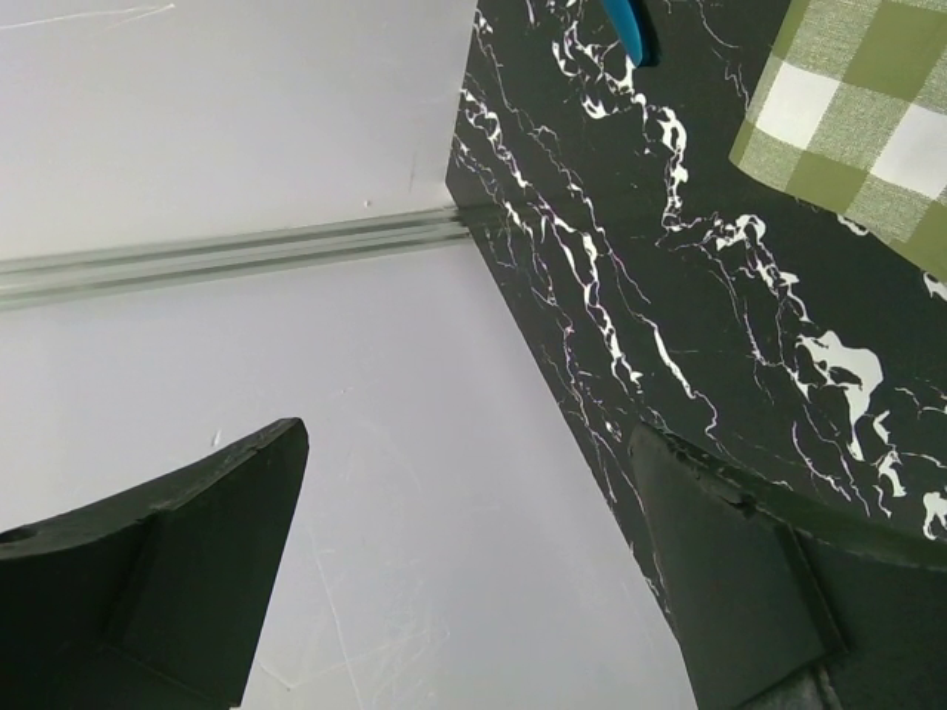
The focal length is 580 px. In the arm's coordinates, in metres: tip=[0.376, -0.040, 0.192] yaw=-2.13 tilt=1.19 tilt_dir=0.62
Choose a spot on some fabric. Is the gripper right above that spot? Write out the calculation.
Fabric: pixel (844, 132)
Spot straight below the gripper: (918, 324)
Gap right in the picture: about -0.044 m
Gap up in the picture: about 0.062 m
Picture right, in the arm's axes = (cos(yaw), sin(yaw)) = (cos(-2.13), sin(-2.13)) = (-0.531, -0.848)
Picture up, in the arm's axes = (-sin(yaw), cos(yaw)) = (0.848, -0.531)
Move = gap right * picture right + gap up * picture up = -0.044 * (-0.531, -0.848) + 0.062 * (0.848, -0.531) = (0.076, 0.004) m
Goal = tip + move = (0.376, -0.040) + (0.076, 0.004) = (0.452, -0.036) m
Length of the move = sqrt(0.076^2 + 0.004^2) = 0.076 m
Lined up (within 0.02 m)? 0.076 >= 0.02, so no
